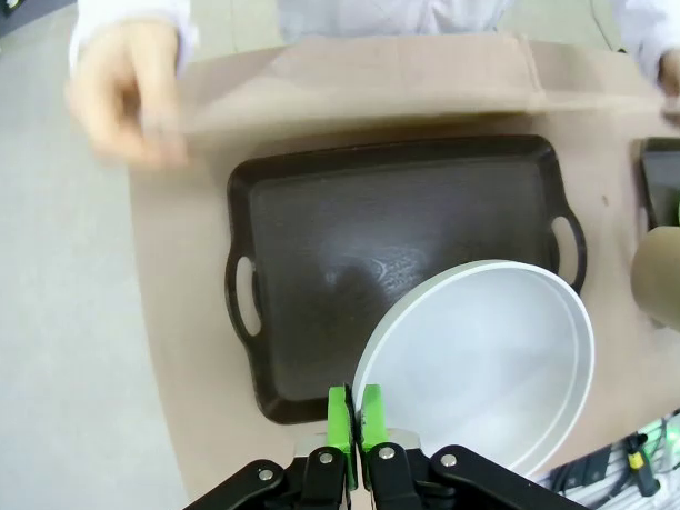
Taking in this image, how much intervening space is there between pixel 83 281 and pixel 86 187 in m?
0.314

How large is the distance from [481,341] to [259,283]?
30.0 cm

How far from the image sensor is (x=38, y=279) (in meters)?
1.102

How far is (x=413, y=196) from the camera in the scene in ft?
1.499

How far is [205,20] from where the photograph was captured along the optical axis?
1.204 m

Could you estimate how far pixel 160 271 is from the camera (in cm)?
41.1

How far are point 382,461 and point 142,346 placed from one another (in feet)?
4.172

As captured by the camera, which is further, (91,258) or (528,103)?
(91,258)

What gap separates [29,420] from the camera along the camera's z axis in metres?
1.066

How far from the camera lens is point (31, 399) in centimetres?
107.4

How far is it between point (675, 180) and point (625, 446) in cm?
51.9

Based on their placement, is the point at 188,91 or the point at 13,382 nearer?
the point at 188,91

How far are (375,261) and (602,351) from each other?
403 mm

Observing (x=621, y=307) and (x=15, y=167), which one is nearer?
(x=621, y=307)

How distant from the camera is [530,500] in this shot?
7.4cm

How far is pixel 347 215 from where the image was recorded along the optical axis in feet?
1.444

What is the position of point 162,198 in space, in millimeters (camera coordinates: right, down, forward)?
(-194, -63, 412)

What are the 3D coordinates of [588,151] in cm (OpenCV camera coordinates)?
(38.2, -16.1, 52.7)

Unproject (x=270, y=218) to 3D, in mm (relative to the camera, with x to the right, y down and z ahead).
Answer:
(-75, -40, 433)

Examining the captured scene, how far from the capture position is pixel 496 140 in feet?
1.534

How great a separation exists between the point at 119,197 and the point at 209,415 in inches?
39.85
